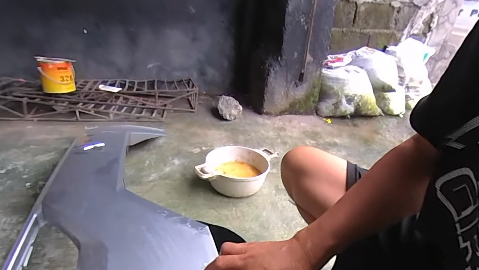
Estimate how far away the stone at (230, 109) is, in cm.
174.3
